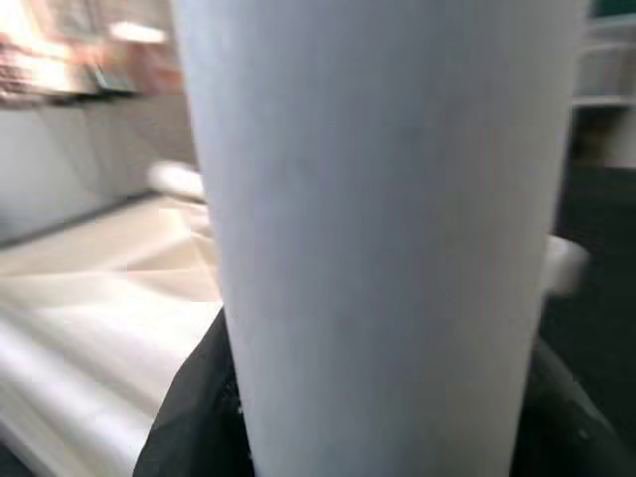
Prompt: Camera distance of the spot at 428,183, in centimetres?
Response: Approximately 4.7 centimetres.

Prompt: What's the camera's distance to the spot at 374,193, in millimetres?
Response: Maybe 47 millimetres.

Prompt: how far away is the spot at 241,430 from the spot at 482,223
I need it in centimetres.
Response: ~4.7 centimetres

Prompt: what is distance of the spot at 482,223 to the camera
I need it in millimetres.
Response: That's 50 millimetres.

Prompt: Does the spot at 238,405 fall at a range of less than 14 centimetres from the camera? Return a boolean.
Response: true

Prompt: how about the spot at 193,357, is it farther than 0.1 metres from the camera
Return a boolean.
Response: false

